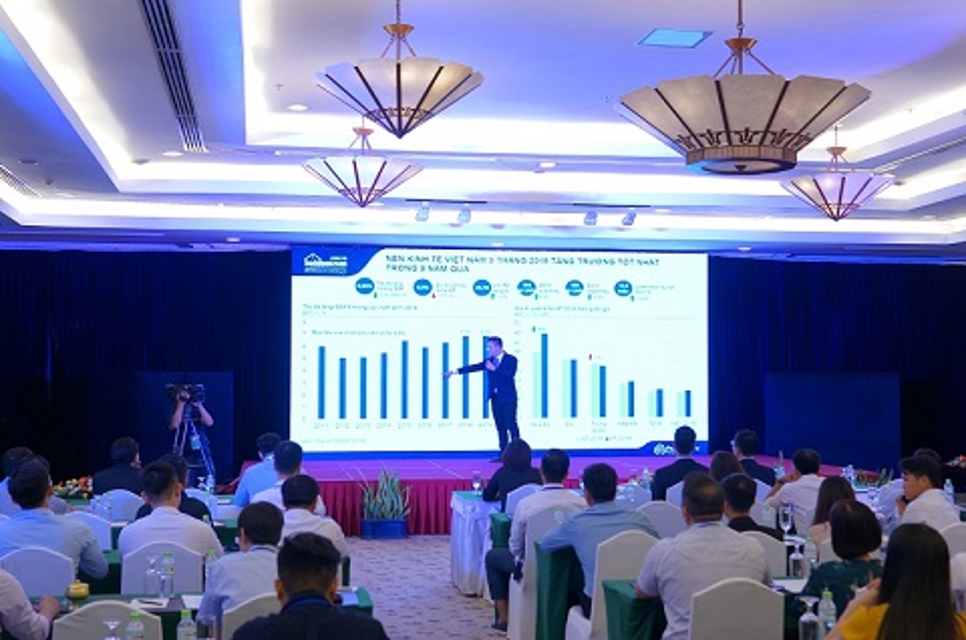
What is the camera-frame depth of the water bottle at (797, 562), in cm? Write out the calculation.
Edge pixels: (796, 548), (797, 577)
Physical span parallel to the image plane ≈ 15.3 cm
Span in pixels = √((797 − 796)² + (577 − 548)²) = 29 px
Focal length ≈ 1200 px
Distance from the camera = focal length × physical span / span in pixels = 1200 × 15.3 / 29 = 633.1 cm
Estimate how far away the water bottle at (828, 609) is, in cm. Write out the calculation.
Edge pixels: (824, 590), (828, 632)
Physical span parallel to the image plane ≈ 17.3 cm
Span in pixels = √((828 − 824)² + (632 − 590)²) = 42 px
Distance from the camera = focal length × physical span / span in pixels = 1200 × 17.3 / 42 = 494.3 cm
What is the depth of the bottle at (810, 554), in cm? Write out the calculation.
Edge pixels: (809, 537), (809, 574)
Physical span parallel to the image plane ≈ 18.5 cm
Span in pixels = 574 − 537 = 37 px
Distance from the camera = focal length × physical span / span in pixels = 1200 × 18.5 / 37 = 600.0 cm
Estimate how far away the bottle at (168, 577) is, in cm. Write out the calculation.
Edge pixels: (167, 551), (167, 597)
Physical span parallel to the image plane ≈ 21.2 cm
Span in pixels = 597 − 551 = 46 px
Distance from the camera = focal length × physical span / span in pixels = 1200 × 21.2 / 46 = 553.0 cm
